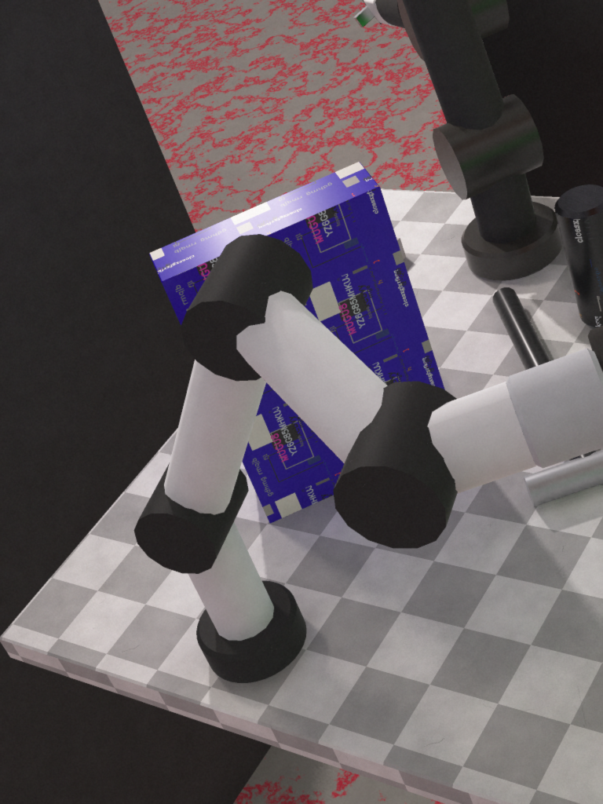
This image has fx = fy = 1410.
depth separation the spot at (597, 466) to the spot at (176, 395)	79 cm.
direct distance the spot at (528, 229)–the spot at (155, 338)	64 cm.
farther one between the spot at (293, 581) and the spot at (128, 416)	The spot at (128, 416).
